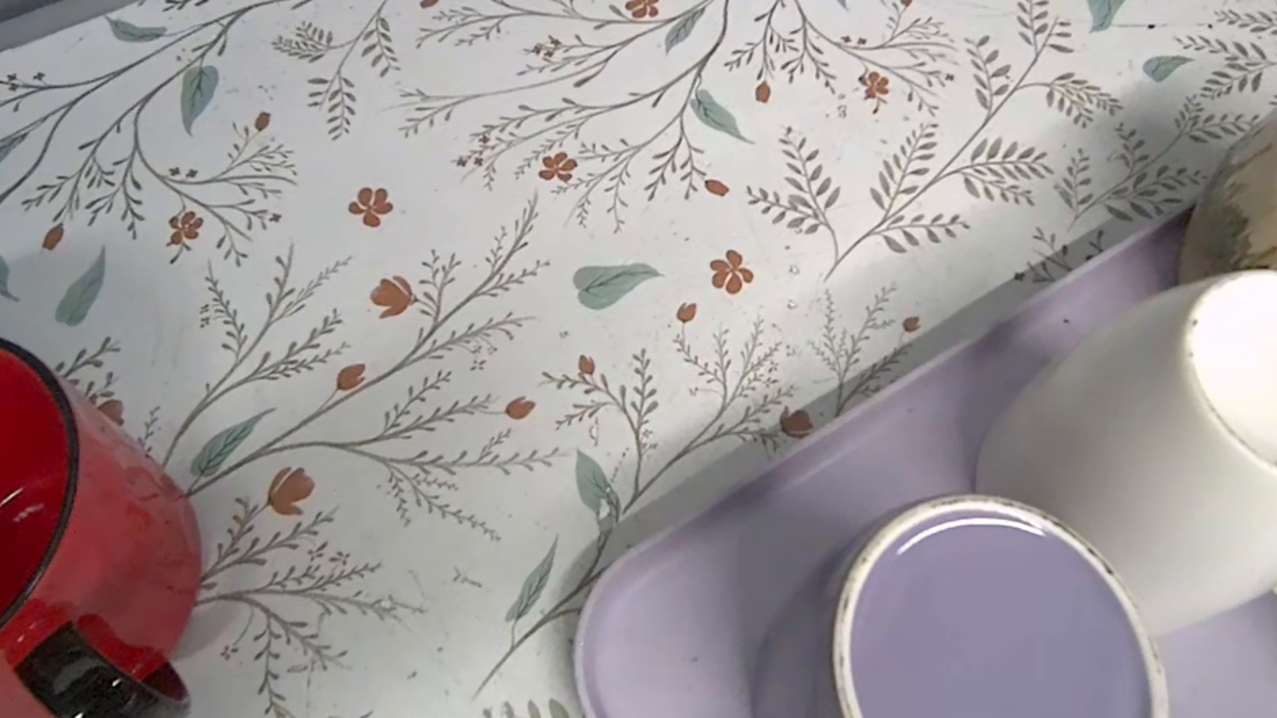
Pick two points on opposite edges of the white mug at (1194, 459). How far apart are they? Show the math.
Actual size ≈ 8.9 cm
Endpoints: (1186, 285), (1203, 618)
Apparent size = √((1203 − 1186)² + (618 − 285)²) = 333 px
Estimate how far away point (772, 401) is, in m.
0.325
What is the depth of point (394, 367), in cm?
32.9
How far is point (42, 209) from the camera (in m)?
0.355
